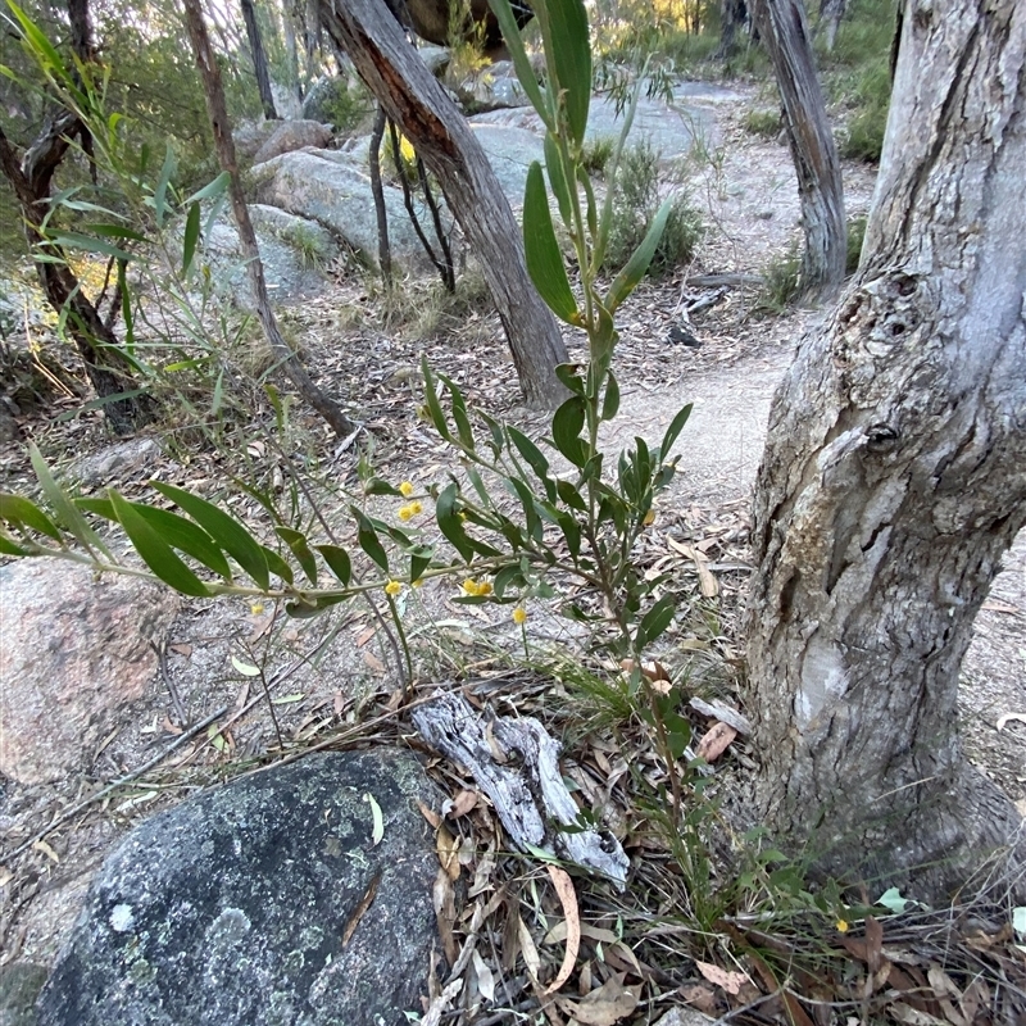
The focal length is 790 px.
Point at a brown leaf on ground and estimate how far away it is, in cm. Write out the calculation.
Pixel: (571, 925)
Opposite edges: (564, 870), (566, 981)
Apparent size = √((566 - 564)² + (981 - 870)²) = 111 px
Actual size ≈ 14.2 cm
Distance from the camera = focal length · actual size / apparent size = 790 · 14.2 / 111 = 101.1 cm
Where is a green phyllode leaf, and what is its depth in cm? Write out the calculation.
Pixel: (545, 250)
Opposite edges: (532, 162), (568, 323)
Apparent size = √((568 - 532)² + (323 - 162)²) = 165 px
Actual size ≈ 13.7 cm
Distance from the camera = focal length · actual size / apparent size = 790 · 13.7 / 165 = 65.6 cm
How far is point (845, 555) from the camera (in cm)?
86.7
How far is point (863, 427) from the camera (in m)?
0.807
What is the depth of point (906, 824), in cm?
96.5
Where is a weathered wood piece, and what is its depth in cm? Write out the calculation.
Pixel: (518, 781)
Opposite edges: (434, 699), (623, 884)
Apparent size = √((623 - 434)² + (884 - 699)²) = 264 px
Actual size ≈ 36.6 cm
Distance from the camera = focal length · actual size / apparent size = 790 · 36.6 / 264 = 109.5 cm
